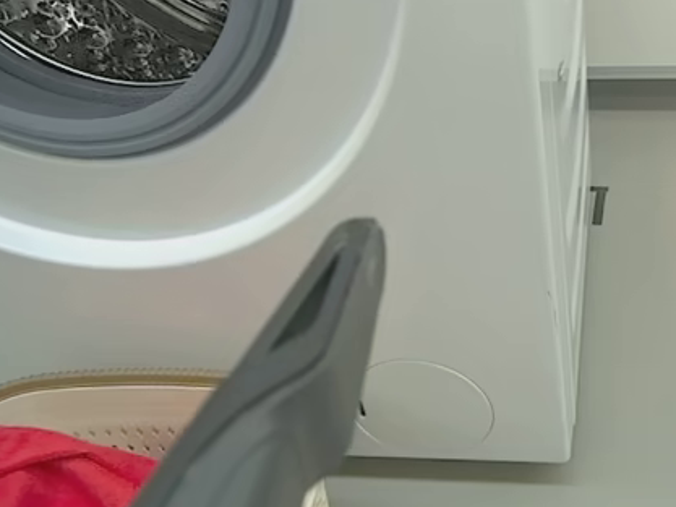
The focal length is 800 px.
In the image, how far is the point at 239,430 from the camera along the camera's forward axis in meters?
0.080

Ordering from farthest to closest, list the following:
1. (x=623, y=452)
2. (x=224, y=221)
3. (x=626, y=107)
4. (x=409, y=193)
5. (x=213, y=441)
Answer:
(x=626, y=107) → (x=623, y=452) → (x=224, y=221) → (x=409, y=193) → (x=213, y=441)

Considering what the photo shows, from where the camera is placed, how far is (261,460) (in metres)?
0.078

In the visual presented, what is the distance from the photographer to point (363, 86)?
0.470 m

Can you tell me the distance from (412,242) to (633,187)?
0.553 meters

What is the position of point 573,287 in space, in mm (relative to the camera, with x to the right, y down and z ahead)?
(178, 26, 592)

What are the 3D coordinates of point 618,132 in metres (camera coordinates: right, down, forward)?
(0.393, -0.174, 1.075)

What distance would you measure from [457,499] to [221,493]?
1.978 ft

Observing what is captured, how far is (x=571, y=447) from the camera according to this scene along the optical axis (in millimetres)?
653

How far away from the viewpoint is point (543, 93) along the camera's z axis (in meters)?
0.442

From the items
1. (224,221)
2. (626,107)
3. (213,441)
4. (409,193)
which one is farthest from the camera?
(626,107)

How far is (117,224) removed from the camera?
1.930ft

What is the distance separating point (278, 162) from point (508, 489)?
1.063ft

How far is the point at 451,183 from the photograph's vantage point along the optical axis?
474 millimetres

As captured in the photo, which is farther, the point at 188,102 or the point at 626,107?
the point at 626,107

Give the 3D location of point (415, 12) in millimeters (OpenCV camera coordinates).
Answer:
(40, -128, 417)

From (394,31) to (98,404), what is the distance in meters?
0.360

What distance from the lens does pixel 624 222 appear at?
2.942ft

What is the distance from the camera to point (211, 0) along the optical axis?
0.912 metres

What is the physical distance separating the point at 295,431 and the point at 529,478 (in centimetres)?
60.0

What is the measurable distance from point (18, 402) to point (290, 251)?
243 millimetres

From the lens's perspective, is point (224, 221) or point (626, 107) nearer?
point (224, 221)

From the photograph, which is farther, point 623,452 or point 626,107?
point 626,107
